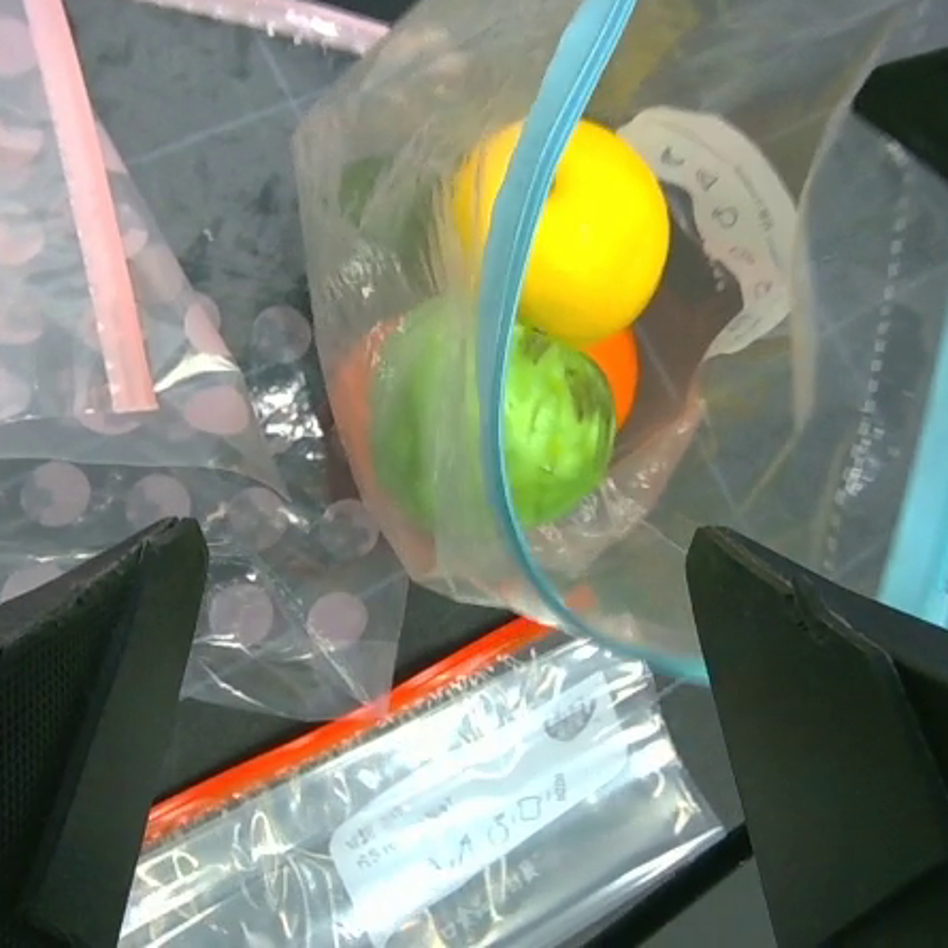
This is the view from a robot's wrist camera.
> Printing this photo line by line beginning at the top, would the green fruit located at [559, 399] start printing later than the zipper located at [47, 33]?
yes
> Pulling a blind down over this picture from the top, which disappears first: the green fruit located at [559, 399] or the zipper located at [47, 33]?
the zipper
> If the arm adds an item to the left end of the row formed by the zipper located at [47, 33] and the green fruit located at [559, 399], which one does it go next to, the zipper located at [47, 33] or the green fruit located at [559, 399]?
the zipper
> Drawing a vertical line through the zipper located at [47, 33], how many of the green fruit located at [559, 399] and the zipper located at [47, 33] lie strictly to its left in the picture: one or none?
none
